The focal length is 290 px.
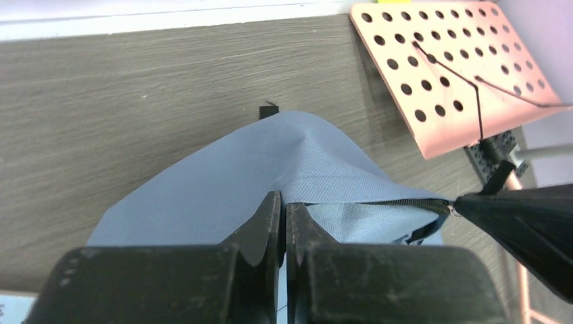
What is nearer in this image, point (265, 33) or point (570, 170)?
point (265, 33)

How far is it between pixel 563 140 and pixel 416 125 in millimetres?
417

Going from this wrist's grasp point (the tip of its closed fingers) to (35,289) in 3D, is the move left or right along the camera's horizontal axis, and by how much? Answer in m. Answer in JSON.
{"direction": "left", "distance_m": 0.024}

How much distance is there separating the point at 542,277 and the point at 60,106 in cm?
41.0

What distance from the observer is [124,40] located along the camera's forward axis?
1.013 feet

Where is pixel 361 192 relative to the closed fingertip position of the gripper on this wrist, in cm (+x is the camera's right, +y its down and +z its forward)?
(4.3, -0.3, 0.6)

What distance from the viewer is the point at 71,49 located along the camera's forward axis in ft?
0.946

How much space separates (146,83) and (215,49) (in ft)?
0.295

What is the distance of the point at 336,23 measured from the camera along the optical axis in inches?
16.82

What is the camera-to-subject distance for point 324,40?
41.5 cm

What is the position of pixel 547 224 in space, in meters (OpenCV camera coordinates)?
(0.156, 0.037, 0.172)

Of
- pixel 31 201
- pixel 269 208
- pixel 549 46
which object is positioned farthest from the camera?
pixel 549 46

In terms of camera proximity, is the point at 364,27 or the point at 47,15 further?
the point at 364,27

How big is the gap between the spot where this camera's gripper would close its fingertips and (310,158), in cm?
3.0

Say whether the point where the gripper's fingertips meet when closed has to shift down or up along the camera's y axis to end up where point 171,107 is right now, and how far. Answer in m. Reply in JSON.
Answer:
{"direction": "up", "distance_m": 0.079}

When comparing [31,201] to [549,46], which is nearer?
[31,201]

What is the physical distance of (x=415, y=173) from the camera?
0.463 m

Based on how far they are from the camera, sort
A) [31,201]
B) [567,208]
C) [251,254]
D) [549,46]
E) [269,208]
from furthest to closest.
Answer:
[549,46], [31,201], [567,208], [269,208], [251,254]

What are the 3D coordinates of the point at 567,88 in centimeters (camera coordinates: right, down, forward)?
(53.6, -14.3, 55.2)

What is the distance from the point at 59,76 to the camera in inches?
11.10

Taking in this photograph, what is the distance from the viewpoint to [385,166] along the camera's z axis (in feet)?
1.442

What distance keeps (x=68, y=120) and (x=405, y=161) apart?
437 millimetres

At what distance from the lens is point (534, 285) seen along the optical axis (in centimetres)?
55.9

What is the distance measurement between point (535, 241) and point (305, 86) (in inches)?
11.54

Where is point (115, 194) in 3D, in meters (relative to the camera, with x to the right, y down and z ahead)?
(-0.172, 0.032, 0.292)

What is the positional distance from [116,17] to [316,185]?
11.96 inches

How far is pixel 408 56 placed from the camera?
0.438m
